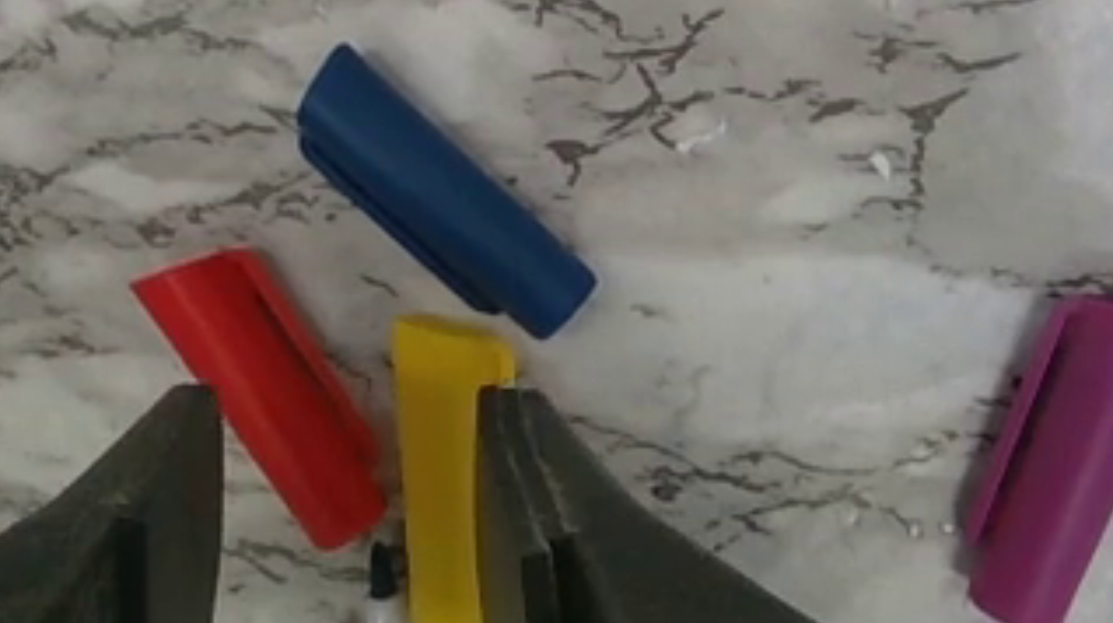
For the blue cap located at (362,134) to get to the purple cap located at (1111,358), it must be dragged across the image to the right.
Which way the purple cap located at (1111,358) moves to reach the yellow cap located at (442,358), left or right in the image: left.
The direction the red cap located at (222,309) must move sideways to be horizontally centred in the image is right.
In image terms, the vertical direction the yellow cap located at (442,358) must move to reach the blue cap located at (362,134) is up.
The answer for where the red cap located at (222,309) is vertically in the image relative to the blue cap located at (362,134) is down.
